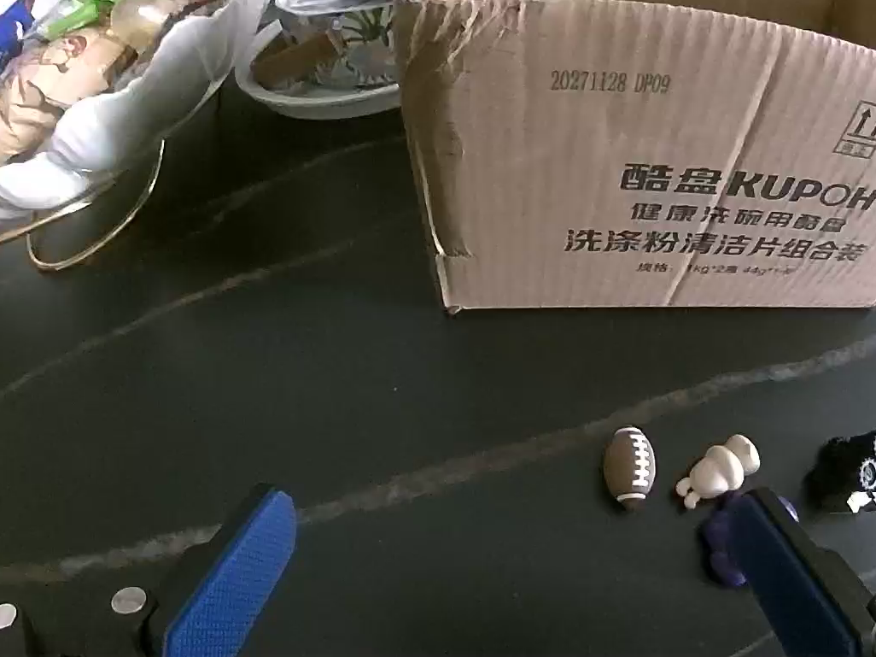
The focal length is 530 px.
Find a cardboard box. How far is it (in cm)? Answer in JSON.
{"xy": [653, 98], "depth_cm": 13.4}
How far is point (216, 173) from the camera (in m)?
0.303
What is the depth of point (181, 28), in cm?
18.3
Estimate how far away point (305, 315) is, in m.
0.244
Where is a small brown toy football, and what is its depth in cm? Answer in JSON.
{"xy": [629, 460], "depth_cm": 19.1}
